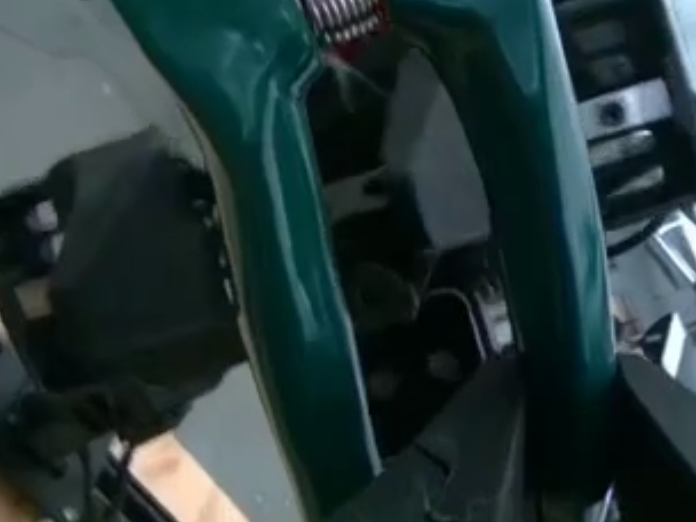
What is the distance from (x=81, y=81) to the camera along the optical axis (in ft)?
10.000

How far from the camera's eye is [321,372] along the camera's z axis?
0.095 meters

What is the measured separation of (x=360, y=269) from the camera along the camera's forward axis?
0.206 meters

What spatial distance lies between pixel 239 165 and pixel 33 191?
0.135 m

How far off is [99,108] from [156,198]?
122.11 inches

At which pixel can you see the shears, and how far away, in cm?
(552,397), 9.0 cm

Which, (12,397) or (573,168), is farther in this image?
(12,397)

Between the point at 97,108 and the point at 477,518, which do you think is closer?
the point at 477,518

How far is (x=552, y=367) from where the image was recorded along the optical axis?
90 millimetres

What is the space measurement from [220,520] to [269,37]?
80.9 centimetres

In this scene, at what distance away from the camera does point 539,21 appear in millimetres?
85

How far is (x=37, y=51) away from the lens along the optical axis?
2.851m

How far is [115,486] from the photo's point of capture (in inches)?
26.47

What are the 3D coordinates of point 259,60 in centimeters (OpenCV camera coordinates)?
(-1.0, -2.4, 9.2)

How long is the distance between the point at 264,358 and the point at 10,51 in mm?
2876

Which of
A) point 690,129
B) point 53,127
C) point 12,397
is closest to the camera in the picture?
point 690,129

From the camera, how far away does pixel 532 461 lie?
0.094 m

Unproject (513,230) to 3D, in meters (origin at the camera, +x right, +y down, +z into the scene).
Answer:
(0.020, -0.004, 0.089)
